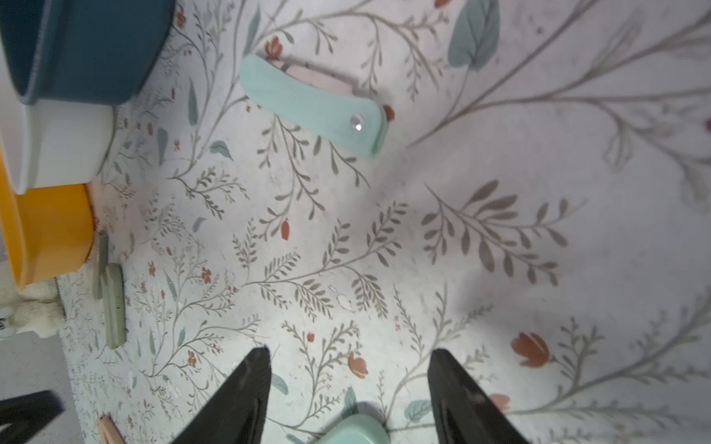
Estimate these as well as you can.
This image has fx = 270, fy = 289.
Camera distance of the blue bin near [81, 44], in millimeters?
172 mm
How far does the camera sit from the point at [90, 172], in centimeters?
30.8 cm
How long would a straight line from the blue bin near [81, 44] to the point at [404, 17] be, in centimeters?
21.4 cm
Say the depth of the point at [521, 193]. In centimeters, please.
9.7 cm
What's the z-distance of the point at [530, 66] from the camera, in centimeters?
9.0 cm
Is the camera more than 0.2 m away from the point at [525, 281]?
Nope
